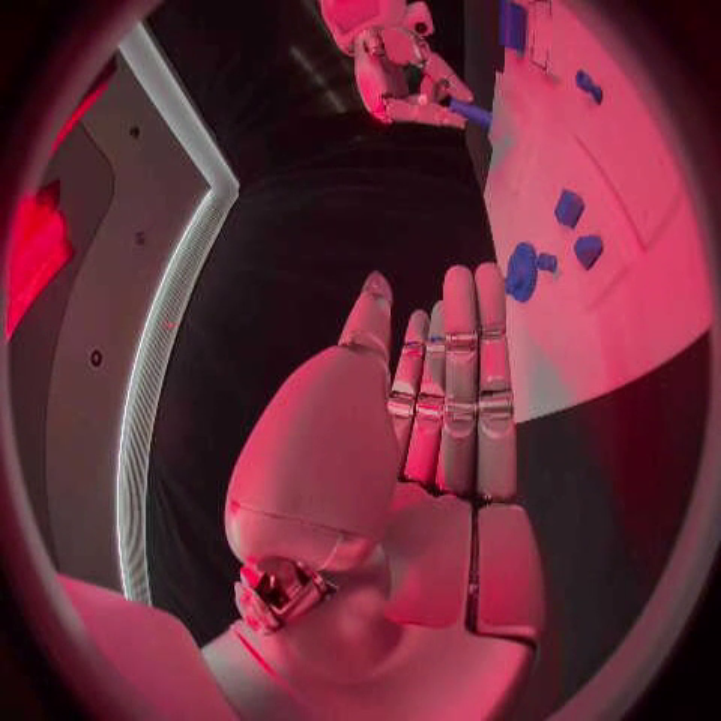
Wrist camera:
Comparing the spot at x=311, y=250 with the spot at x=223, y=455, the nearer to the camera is the spot at x=223, y=455.
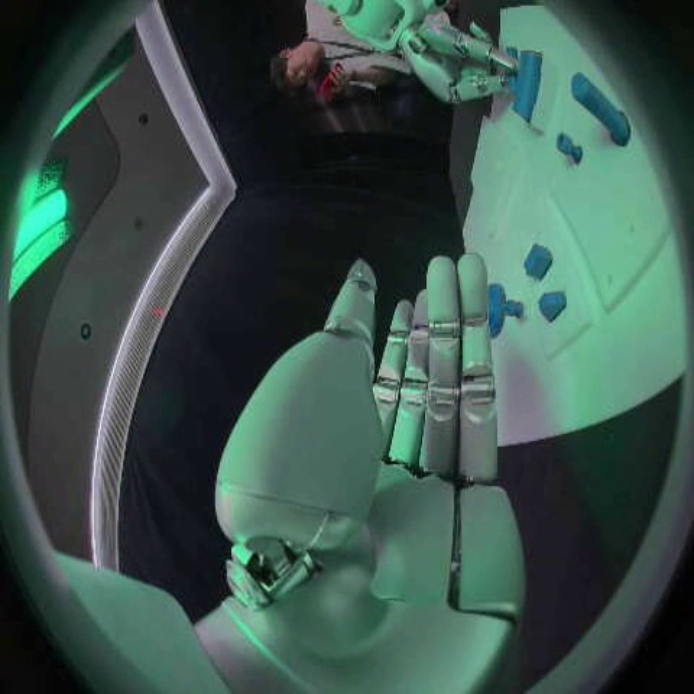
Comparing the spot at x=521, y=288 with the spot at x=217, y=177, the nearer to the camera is the spot at x=521, y=288.
